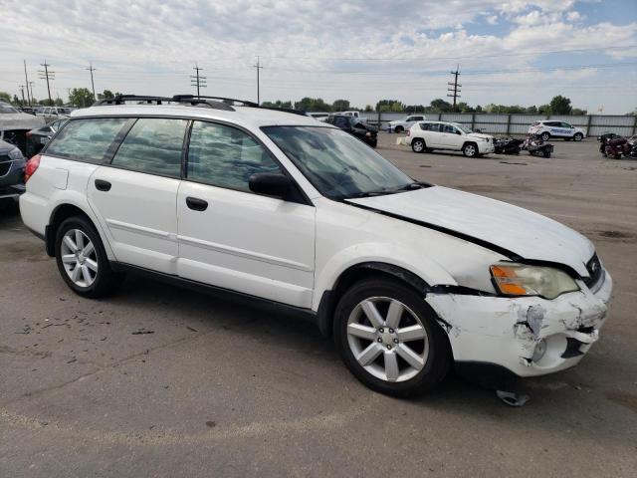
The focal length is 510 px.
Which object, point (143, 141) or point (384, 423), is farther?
point (143, 141)

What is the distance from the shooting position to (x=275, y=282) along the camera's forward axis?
11.4 feet

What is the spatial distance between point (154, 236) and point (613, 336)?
3.66 metres

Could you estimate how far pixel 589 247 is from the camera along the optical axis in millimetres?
3498

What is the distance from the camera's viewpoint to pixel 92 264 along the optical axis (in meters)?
4.52

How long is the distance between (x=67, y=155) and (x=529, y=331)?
413 cm

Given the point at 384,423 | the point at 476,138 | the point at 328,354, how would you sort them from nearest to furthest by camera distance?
1. the point at 384,423
2. the point at 328,354
3. the point at 476,138

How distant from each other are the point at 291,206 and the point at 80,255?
2335 millimetres

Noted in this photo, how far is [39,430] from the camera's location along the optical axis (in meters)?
2.72

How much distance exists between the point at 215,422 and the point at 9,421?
3.65 feet

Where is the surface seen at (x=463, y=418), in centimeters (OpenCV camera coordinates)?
(82, 102, 291)

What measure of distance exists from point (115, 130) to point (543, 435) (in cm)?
396

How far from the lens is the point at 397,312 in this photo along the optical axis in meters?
2.97

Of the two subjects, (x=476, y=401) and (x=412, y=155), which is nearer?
(x=476, y=401)

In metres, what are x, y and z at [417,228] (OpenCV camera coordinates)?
(0.58, -0.06, 3.01)

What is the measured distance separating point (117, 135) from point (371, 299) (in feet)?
9.04

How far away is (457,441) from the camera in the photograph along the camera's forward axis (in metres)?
2.70

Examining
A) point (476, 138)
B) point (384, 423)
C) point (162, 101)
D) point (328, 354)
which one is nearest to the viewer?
point (384, 423)

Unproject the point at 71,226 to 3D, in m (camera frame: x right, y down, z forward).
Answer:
(-2.20, -0.11, 4.58)

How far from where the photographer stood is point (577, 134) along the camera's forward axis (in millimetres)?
43594

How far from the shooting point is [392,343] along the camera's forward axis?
3.03 meters

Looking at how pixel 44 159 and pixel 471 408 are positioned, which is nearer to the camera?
pixel 471 408

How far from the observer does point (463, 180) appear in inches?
583
